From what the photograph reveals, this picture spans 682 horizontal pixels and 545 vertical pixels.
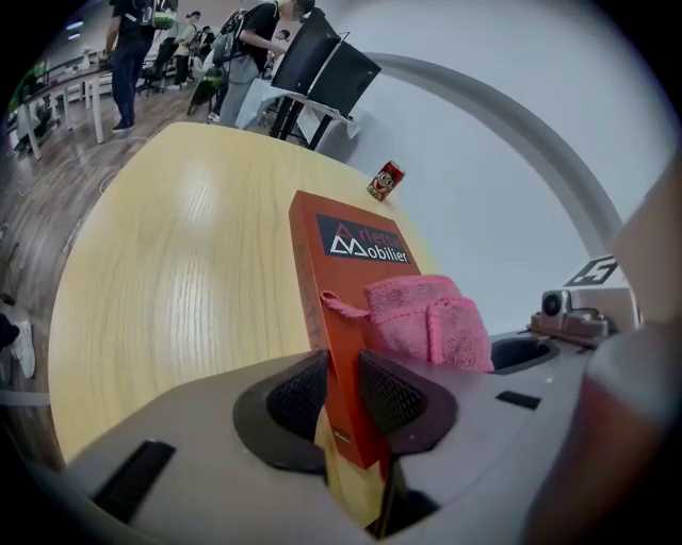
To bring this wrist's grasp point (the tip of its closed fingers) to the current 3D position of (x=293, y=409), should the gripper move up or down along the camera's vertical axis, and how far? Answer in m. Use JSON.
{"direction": "down", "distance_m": 0.021}

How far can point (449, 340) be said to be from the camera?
67 millimetres

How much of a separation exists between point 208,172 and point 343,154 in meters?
1.746

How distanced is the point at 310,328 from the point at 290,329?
0.017 meters

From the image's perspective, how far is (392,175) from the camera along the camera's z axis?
317 mm

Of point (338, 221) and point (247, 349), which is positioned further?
point (338, 221)

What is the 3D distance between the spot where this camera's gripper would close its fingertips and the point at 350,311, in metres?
0.024

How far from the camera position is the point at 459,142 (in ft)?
2.268

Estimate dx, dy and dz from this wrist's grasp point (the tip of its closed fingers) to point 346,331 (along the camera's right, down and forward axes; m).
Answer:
(-0.004, -0.009, 0.004)

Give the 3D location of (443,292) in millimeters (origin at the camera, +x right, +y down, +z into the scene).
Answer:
(58, 12, 82)

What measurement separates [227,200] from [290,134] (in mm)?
2903

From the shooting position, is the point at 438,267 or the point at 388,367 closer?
the point at 388,367

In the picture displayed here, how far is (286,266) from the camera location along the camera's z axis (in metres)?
0.154

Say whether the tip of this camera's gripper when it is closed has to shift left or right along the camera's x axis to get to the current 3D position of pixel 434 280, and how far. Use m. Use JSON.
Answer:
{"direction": "right", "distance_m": 0.048}

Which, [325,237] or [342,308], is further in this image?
[325,237]

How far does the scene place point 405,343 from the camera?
2.93 inches

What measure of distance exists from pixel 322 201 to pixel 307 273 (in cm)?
9.2

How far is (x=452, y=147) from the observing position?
28.90 inches

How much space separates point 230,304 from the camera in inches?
4.34

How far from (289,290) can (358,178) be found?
0.364m

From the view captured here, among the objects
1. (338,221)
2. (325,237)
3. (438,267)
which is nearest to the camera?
(325,237)

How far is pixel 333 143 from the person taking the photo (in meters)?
1.607

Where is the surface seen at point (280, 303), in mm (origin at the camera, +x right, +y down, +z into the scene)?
(-53, 29, 133)

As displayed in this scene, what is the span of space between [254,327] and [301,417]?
7.3cm

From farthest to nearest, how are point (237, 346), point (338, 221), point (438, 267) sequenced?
point (438, 267) > point (338, 221) > point (237, 346)

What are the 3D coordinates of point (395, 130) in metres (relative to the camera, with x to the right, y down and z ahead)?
(0.434, -1.131, 1.008)

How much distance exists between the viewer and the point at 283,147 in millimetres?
273
